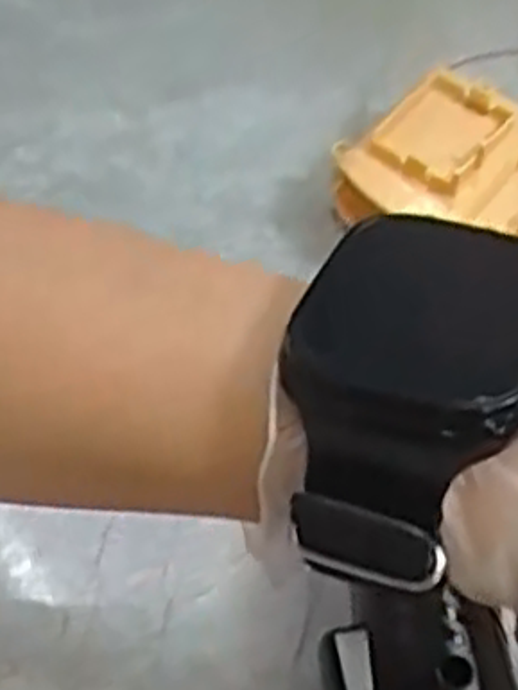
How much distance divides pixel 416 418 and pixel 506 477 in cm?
1.8

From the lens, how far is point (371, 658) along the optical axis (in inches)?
10.63

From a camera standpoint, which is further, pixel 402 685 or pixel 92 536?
pixel 92 536

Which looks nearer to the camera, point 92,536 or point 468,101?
point 92,536

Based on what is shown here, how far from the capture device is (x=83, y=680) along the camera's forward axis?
1.009ft

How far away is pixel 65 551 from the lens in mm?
325

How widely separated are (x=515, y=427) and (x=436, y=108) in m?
0.24

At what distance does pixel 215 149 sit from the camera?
0.43 meters

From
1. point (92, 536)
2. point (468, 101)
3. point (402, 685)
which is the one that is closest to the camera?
point (402, 685)

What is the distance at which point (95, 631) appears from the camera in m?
0.32

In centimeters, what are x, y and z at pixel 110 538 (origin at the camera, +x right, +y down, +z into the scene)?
(-4.3, 5.6, 32.7)

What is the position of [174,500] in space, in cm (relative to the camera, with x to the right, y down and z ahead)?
(-1.5, 2.8, 20.3)

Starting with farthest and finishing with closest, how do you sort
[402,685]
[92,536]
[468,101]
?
[468,101]
[92,536]
[402,685]

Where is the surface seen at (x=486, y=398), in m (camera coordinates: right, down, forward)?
(0.033, 0.008, 0.163)

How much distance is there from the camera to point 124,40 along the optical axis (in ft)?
1.52

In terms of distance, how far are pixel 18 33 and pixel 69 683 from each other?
0.883ft

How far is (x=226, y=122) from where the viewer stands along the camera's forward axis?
42.4 centimetres

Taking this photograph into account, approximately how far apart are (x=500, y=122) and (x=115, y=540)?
18.7cm

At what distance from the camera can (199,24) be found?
1.562 ft

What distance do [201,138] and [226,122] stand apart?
1.1 centimetres

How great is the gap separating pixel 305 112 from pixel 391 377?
28.2cm

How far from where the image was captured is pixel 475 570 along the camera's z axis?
0.581ft
